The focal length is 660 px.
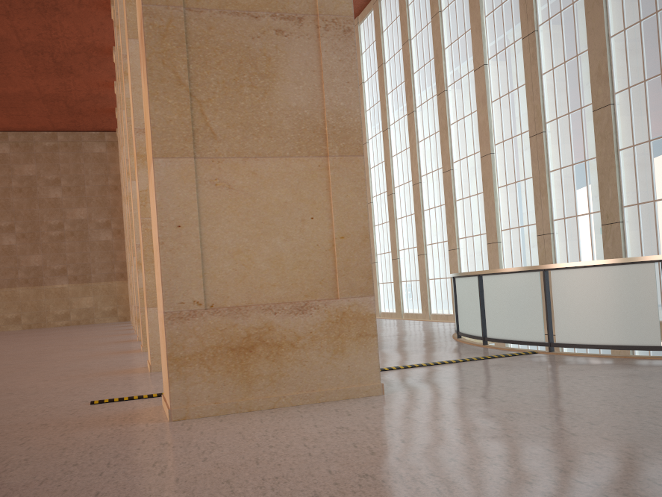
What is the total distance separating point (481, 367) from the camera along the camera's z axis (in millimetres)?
11748

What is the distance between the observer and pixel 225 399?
891cm

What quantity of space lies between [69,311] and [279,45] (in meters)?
54.5

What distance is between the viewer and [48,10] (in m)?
35.5

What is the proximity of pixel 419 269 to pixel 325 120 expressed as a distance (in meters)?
23.7

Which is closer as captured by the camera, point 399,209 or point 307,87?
point 307,87

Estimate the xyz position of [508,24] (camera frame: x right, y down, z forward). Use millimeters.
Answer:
(6568, -8278, 24914)

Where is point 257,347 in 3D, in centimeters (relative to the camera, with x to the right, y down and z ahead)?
(-102, 137, 911)

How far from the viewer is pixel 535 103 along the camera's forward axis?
23.3 m

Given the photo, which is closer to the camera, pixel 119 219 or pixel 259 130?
pixel 259 130

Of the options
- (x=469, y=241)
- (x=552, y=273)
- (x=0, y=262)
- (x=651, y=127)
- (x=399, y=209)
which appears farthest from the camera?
(x=0, y=262)

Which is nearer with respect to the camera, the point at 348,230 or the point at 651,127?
the point at 348,230

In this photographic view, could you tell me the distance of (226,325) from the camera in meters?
9.00

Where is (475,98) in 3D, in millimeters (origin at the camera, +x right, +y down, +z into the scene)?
(5892, -6138, 27397)

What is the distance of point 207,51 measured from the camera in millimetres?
9264

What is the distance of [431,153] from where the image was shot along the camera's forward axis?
31307 mm

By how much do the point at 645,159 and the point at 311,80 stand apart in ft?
42.3

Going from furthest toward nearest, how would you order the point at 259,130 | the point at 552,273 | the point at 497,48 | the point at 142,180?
the point at 497,48
the point at 142,180
the point at 552,273
the point at 259,130

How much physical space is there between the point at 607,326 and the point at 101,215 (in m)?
54.7

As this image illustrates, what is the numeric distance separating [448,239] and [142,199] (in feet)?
57.2

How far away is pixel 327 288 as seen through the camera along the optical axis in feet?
31.2

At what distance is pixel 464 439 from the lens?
6548mm

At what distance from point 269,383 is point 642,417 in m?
4.70
